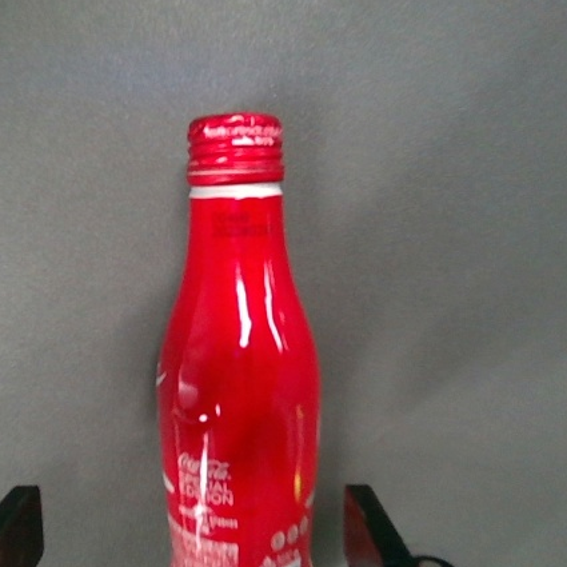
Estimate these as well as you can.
- the bottle at <238, 376> less than 3 inches from the end effector fingertips
Options: Yes | No
- Yes
